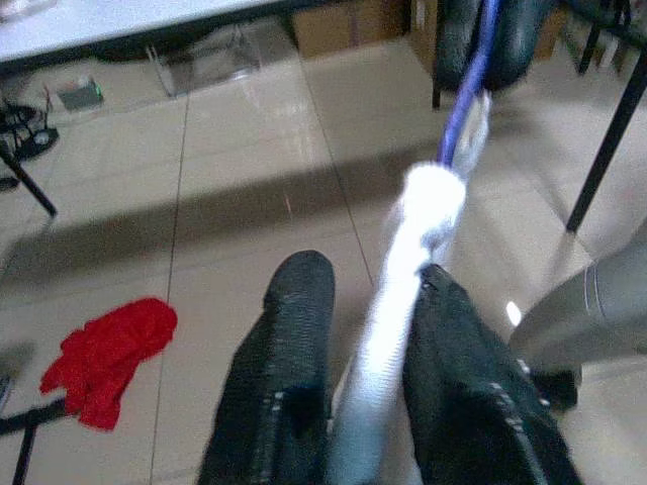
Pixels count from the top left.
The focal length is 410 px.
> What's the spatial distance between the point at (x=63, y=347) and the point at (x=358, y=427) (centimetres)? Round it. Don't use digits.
one hundred nineteen centimetres
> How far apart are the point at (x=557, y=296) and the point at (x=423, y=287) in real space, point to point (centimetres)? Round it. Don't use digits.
fifty-three centimetres
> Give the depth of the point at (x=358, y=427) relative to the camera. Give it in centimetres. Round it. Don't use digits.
seven centimetres
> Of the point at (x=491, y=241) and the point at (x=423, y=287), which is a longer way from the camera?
the point at (x=491, y=241)
